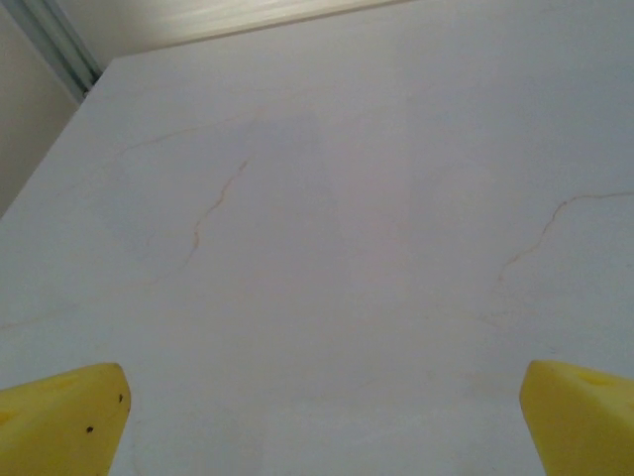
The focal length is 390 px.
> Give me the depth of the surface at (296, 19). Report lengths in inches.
around 17.2in
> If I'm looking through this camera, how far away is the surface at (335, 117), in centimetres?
around 30.6cm
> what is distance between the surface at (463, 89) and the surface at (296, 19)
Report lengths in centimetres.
around 23.7cm
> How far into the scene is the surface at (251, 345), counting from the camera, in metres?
around 0.201m
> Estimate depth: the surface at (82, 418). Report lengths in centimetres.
around 7.8cm
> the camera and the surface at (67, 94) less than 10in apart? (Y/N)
N
